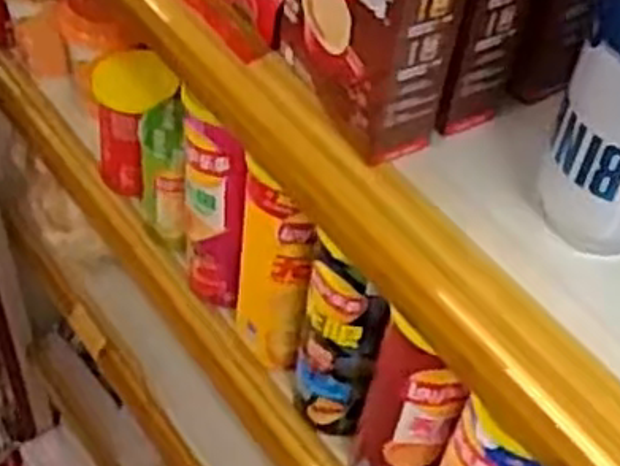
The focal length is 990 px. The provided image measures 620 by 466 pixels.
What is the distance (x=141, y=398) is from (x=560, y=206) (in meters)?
0.703

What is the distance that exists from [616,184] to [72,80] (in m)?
0.590

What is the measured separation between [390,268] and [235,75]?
148mm

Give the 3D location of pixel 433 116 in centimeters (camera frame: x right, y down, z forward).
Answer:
(6.2, -5.8, 49.2)

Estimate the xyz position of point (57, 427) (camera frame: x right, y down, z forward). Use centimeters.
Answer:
(-40.8, 31.3, 162.5)

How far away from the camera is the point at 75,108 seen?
0.901 meters

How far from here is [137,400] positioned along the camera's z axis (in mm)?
1078

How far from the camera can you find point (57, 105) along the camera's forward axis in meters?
0.908

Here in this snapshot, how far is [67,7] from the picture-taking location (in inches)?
32.67

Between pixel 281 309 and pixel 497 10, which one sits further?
pixel 281 309

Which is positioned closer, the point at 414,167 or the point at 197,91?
the point at 414,167

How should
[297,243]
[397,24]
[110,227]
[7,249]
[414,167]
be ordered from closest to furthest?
[397,24] < [414,167] < [297,243] < [110,227] < [7,249]

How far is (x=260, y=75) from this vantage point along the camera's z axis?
0.544 metres

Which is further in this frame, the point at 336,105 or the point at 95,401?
the point at 95,401

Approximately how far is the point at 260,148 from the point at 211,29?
0.079 m

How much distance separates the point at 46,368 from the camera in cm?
144.0

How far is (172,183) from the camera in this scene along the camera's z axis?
2.559 feet

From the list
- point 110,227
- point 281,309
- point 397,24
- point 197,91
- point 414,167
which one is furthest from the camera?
point 110,227

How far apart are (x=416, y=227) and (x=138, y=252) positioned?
0.413 m

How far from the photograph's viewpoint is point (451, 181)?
487 mm

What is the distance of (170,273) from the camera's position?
0.828 metres

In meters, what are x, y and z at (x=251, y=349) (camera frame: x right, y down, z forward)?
(-0.045, 0.089, 0.765)

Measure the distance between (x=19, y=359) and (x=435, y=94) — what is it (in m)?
1.097
